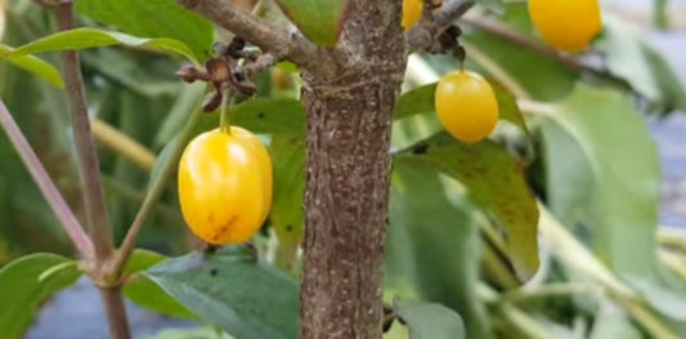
Which is further into the scene, the yellow fruit at pixel (225, 186) or the leaf stem at pixel (153, 195)?
the leaf stem
how long is the thing, the leaf stem at pixel (153, 195)
about 3.3 centimeters
Width across the leaf stem at pixel (153, 195), please.
about 0.2 centimeters
Guess how far the green leaf at pixel (98, 41) is from the lens.
about 28.2 centimeters
Find the true width of the yellow fruit at pixel (225, 186).
about 1.2 centimeters
